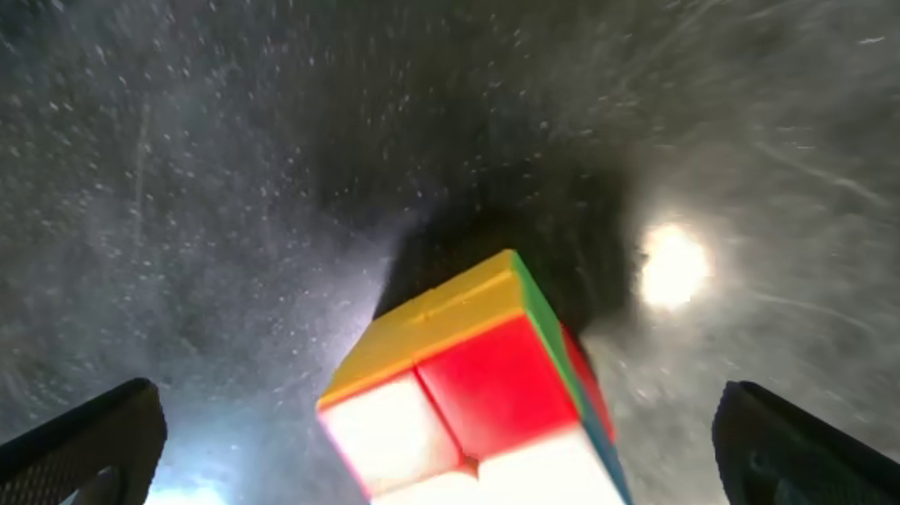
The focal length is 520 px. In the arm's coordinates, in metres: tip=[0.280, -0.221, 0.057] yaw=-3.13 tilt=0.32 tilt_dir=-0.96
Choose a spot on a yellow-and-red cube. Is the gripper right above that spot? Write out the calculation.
Yellow-and-red cube: pixel (463, 411)
Where the gripper would land: (419, 372)
Offset right in the picture ≈ 0.010 m
Offset up in the picture ≈ -0.008 m
Picture right, in the arm's axes = (cos(yaw), sin(yaw)) = (cos(-3.13), sin(-3.13)) = (-1.000, -0.012)
Picture up, in the arm's axes = (-sin(yaw), cos(yaw)) = (0.012, -1.000)
Move = offset right * picture right + offset up * picture up = 0.010 * (-1.000, -0.012) + (-0.008) * (0.012, -1.000) = (-0.010, 0.008) m
Target = tip + move = (0.280, -0.221) + (-0.010, 0.008) = (0.270, -0.213) m
Distance to move = sqrt((-0.010)^2 + 0.008^2) = 0.013 m
Lined up (within 0.02 m)? 0.013 < 0.02, so yes
